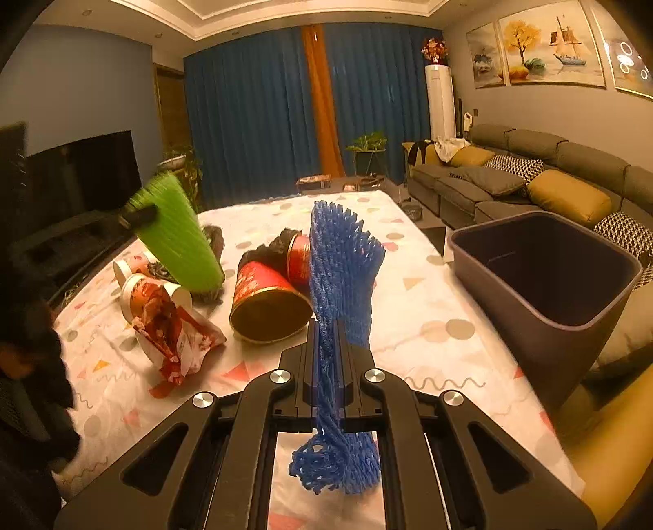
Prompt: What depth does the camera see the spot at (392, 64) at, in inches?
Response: 95.4in.

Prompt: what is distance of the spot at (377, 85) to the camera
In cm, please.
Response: 259.1cm.

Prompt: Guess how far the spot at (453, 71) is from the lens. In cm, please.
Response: 227.5cm.

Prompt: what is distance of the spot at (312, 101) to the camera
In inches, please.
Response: 106.3in.

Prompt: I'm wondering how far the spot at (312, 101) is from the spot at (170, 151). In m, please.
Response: 1.810m.

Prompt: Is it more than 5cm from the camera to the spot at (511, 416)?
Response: Yes.

